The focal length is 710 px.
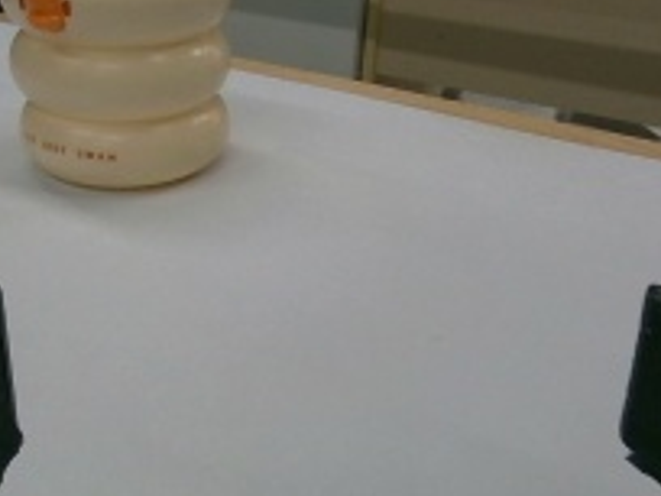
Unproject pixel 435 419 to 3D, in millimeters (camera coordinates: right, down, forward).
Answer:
(30, 50, 207)

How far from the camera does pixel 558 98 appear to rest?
1.444m

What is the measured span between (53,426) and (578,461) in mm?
146

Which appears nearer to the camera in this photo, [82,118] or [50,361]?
[50,361]

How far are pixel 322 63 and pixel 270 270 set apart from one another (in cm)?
136.8

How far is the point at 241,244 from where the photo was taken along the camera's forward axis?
0.938ft

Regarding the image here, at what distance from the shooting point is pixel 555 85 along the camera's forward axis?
143.5cm

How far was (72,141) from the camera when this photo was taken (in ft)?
0.988

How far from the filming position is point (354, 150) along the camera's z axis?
0.382 m

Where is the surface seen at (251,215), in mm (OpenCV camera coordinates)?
(-36, -14, 309)

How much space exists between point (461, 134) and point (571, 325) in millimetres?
186

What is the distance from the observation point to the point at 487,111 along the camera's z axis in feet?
1.680

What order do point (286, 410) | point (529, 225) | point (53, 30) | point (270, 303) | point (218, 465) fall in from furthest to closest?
point (529, 225)
point (53, 30)
point (270, 303)
point (286, 410)
point (218, 465)

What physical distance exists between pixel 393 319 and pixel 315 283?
34 mm

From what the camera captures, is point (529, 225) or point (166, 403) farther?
point (529, 225)

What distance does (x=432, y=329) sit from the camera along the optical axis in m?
0.246

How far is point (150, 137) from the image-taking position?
308mm

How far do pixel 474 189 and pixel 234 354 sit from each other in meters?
0.172

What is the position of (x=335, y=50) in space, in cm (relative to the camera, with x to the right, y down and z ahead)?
(0.6, -42.8, 155.2)

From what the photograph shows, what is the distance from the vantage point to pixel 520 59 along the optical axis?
144.0 centimetres

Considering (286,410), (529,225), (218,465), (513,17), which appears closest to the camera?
(218,465)

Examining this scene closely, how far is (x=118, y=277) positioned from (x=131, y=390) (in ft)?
0.212

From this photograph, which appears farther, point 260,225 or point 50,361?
point 260,225
